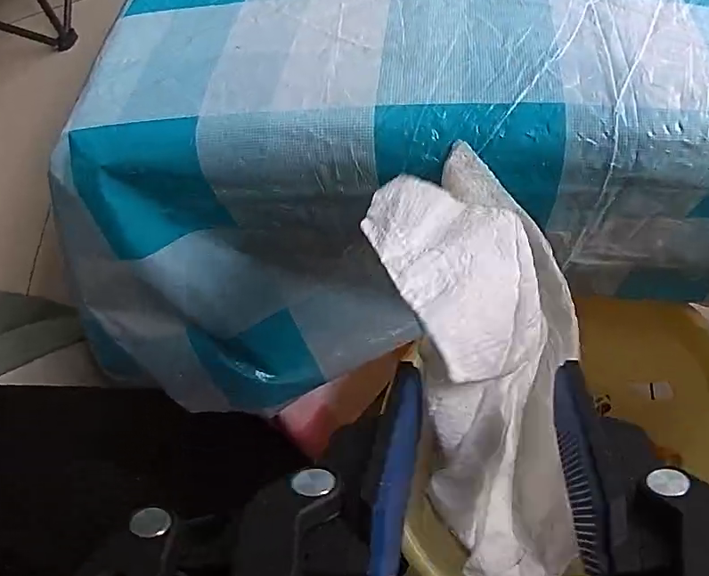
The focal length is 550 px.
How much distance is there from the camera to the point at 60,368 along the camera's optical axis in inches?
13.08

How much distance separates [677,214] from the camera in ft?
0.527

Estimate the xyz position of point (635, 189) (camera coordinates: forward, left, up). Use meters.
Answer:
(0.149, -0.085, 0.030)

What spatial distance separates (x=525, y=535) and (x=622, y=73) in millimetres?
134

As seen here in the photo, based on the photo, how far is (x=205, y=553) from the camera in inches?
3.01

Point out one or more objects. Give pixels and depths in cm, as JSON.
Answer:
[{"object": "counter", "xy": [574, 17], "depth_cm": 15.4}, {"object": "crumpled white paper tissue", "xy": [494, 337], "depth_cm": 11.3}]

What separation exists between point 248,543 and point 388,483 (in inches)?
1.04

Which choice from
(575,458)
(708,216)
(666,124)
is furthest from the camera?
(708,216)

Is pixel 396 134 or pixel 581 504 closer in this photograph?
pixel 581 504

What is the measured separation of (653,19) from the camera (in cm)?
14.9

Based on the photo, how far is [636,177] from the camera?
144 mm

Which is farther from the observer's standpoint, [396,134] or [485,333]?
[396,134]

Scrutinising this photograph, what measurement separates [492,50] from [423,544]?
9.36 inches

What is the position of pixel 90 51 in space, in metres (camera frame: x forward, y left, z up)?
(0.863, 0.511, 0.408)

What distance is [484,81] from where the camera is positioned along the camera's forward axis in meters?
0.147

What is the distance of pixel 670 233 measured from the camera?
175 millimetres

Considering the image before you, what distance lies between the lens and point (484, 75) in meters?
0.148

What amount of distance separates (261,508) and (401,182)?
3.36 inches
